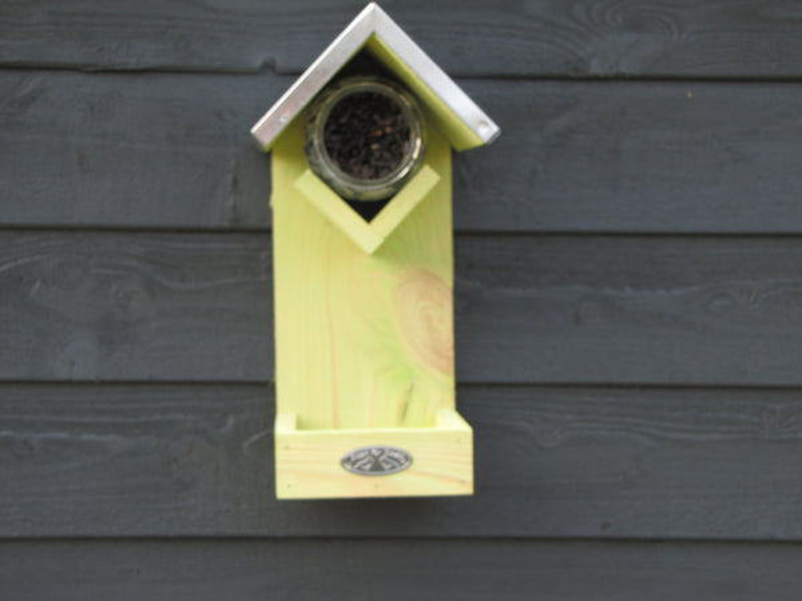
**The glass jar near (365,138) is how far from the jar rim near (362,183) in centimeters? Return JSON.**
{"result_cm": 3.1}

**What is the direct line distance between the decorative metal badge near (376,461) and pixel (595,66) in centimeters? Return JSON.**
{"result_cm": 30.6}

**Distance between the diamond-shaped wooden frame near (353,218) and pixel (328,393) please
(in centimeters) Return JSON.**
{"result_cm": 12.4}

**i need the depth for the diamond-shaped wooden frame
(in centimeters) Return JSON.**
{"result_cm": 60.4}

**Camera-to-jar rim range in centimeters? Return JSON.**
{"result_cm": 61.5}

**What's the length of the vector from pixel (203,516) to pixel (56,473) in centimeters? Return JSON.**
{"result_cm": 10.5}

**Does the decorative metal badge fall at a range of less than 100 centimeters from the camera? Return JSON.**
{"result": true}

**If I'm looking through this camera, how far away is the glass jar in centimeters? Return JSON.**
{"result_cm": 62.2}

